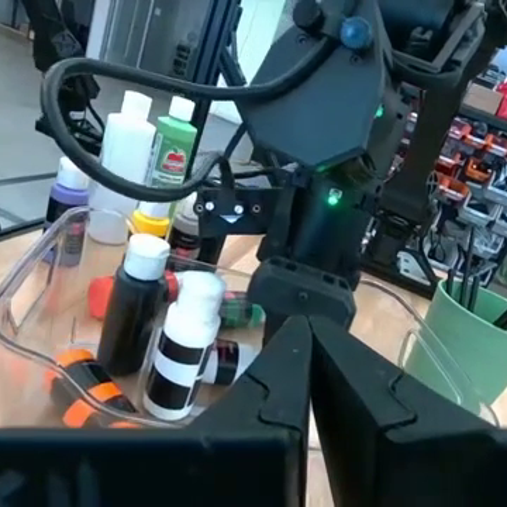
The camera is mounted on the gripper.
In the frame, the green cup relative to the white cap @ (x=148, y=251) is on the right.
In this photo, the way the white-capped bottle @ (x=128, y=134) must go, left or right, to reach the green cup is right.
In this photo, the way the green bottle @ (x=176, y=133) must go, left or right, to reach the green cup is right.
